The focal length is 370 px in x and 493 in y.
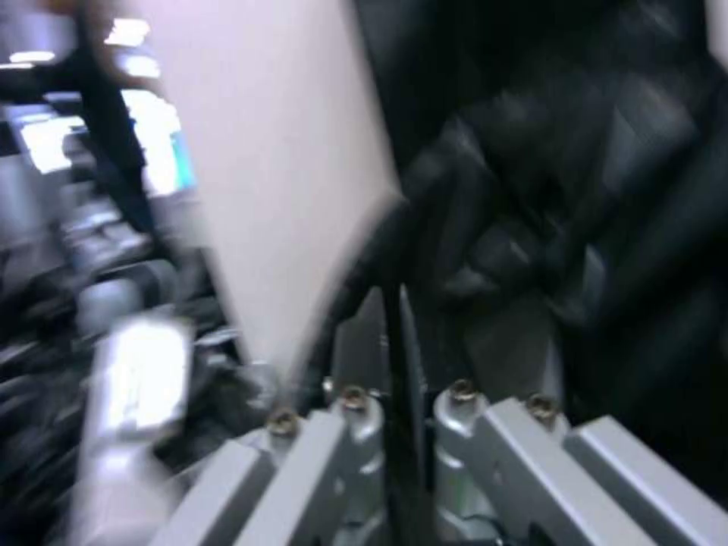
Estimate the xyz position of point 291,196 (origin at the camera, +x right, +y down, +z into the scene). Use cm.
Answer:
(-10.8, -9.0, 56.0)

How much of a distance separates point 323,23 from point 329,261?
0.248 meters

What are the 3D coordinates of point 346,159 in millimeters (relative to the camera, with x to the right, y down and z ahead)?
(-22, -117, 500)

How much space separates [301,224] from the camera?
0.570m

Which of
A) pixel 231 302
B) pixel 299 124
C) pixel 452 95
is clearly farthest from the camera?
pixel 231 302

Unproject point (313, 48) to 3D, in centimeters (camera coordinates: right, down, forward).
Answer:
(-6.2, -21.6, 46.7)

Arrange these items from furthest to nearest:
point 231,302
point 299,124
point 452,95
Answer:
point 231,302 > point 299,124 > point 452,95

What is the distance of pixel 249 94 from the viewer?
53.2 cm

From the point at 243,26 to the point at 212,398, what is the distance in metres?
0.406

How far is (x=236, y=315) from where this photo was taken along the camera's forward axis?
2.340 ft

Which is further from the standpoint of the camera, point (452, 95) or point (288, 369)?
point (288, 369)

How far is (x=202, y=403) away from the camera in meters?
0.548

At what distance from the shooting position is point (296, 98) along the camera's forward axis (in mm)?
501

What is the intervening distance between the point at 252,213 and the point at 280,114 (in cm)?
14.5

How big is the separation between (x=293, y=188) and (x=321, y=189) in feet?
0.161

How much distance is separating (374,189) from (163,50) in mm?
382

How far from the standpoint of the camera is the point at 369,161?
486 millimetres

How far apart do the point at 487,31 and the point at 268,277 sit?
44.7 cm

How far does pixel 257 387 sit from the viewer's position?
2.049ft

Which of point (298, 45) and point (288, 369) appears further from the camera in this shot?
point (288, 369)

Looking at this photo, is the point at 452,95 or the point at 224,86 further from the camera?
the point at 224,86

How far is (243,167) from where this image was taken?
58.2cm

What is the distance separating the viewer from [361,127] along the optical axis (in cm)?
47.5
